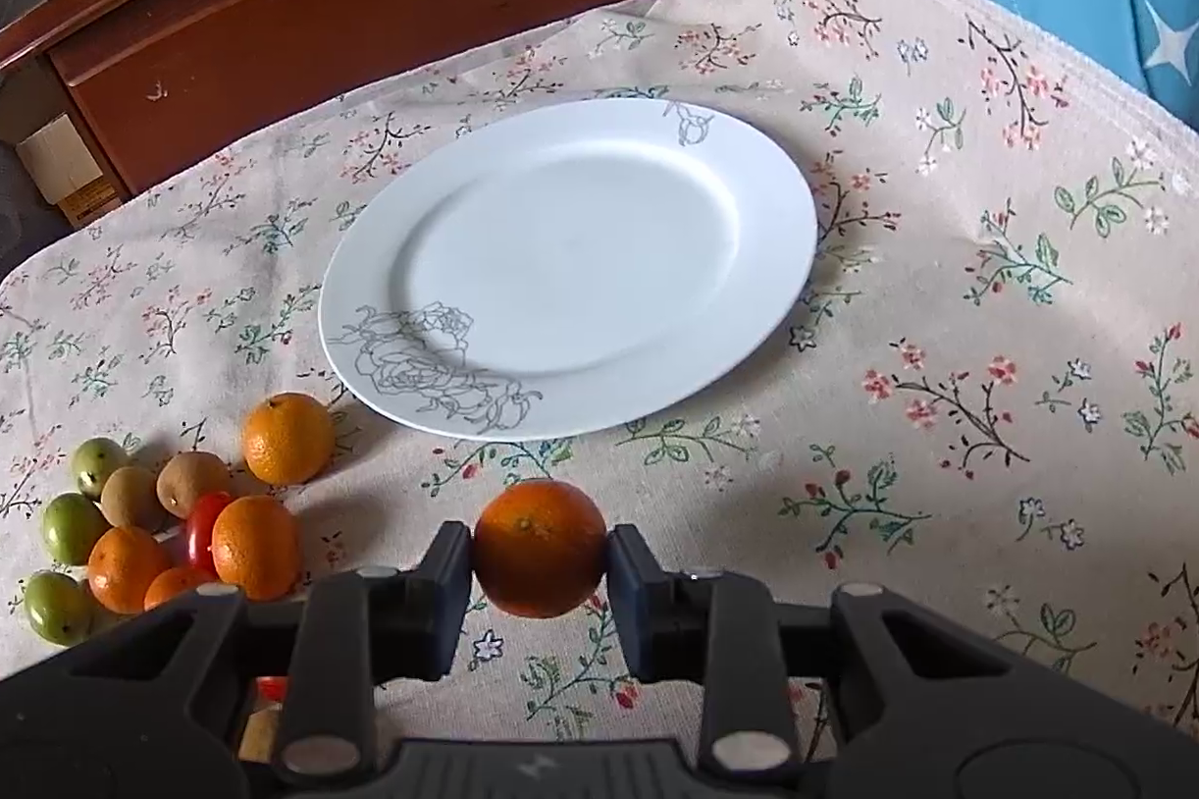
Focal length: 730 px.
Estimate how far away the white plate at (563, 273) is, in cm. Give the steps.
True size ~ 20.0 cm
Edge pixels: (323, 342), (811, 197)
Apparent size = sqrt((811 - 323)**2 + (342 - 197)**2) = 509 px
Distance from the camera = focal length * true size / apparent size = 730 * 20.0 / 509 = 28.7 cm
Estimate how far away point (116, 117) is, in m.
0.413
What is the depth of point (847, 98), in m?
0.316
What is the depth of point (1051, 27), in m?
0.176
